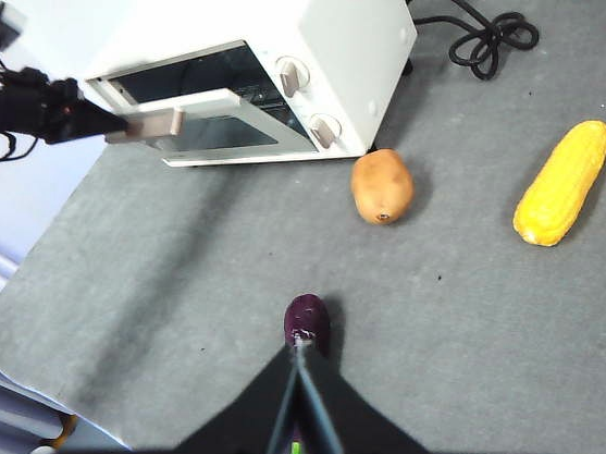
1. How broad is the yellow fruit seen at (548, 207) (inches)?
1.6 inches
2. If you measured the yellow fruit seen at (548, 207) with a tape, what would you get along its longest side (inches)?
5.1 inches
